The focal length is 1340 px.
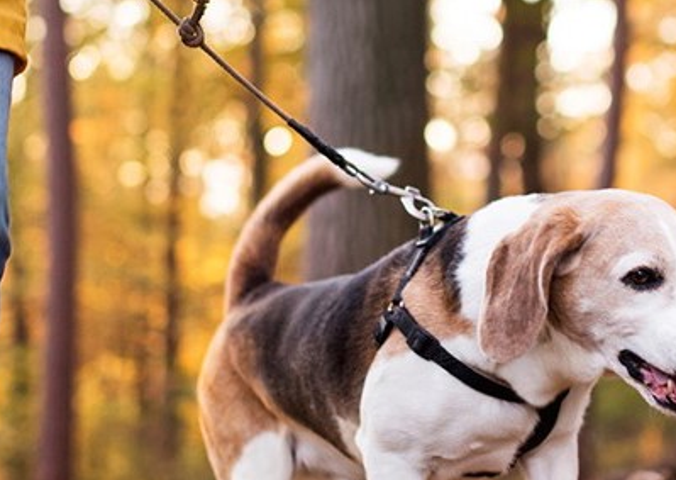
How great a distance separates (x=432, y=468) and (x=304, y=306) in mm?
884

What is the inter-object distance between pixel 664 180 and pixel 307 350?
31084 millimetres

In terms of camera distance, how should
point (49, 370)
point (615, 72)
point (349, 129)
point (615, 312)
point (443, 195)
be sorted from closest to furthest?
point (615, 312), point (349, 129), point (615, 72), point (49, 370), point (443, 195)

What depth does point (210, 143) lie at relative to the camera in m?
22.9

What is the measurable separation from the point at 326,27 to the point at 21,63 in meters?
5.21

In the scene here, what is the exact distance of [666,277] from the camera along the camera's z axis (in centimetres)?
350

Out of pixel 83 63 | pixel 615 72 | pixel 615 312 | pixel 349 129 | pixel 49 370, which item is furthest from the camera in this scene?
pixel 83 63

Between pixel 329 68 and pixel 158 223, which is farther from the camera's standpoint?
pixel 158 223

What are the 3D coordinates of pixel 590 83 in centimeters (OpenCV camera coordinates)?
(493, -305, 2594)

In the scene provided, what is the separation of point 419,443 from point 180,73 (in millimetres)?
18112

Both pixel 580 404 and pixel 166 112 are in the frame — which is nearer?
pixel 580 404

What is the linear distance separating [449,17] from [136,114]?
5.71 m

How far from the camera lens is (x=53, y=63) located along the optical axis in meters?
12.8

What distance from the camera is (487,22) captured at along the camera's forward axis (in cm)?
1993

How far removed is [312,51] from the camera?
8289mm

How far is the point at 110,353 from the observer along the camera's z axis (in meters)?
23.0

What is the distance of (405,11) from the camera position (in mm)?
8140

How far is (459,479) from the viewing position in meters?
3.91

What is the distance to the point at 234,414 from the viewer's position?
466 centimetres

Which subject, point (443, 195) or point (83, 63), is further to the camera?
point (443, 195)

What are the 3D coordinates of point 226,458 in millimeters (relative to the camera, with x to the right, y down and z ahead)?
(-382, 750, 4673)

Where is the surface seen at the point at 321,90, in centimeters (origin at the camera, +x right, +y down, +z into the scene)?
(-10, -91, 817)

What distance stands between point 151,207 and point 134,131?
130 centimetres
